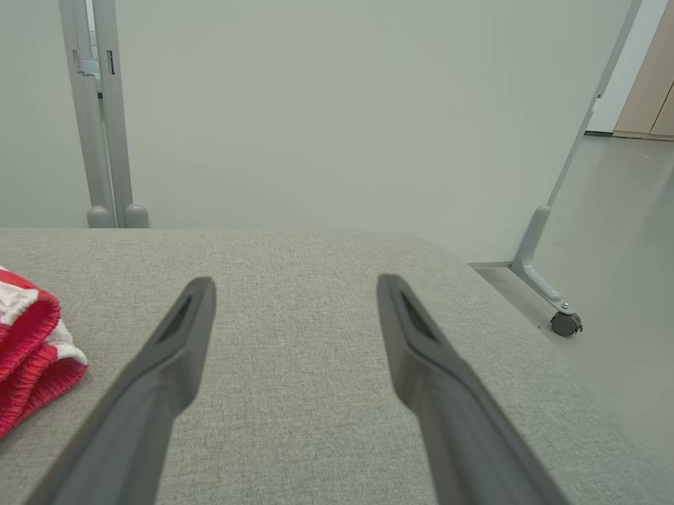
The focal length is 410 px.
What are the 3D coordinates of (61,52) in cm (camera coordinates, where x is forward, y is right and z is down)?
(54.0, -39.6, -29.1)

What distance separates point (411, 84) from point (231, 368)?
2.017ft

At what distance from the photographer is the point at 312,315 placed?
0.336m

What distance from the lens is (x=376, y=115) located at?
733 mm

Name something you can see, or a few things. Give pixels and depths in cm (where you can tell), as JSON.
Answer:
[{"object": "wheeled frame leg", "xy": [566, 325], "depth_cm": 109.3}, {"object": "grey metal post", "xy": [97, 90]}]

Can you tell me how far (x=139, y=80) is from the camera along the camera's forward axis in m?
0.585

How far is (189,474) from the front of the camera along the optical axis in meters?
0.200

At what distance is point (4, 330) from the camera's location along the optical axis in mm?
182

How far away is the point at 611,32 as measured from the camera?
0.778 meters

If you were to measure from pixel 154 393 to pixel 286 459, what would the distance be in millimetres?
173

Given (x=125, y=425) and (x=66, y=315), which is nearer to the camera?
(x=125, y=425)

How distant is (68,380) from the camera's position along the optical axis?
0.221 metres

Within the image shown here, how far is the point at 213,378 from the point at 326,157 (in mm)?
554

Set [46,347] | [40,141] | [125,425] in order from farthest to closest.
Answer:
[40,141], [46,347], [125,425]

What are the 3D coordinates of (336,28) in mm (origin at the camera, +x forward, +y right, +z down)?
(636, -2, -345)

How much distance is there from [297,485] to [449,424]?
0.169 meters

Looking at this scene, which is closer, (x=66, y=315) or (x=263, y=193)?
(x=66, y=315)

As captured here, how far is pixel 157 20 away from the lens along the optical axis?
0.554 metres
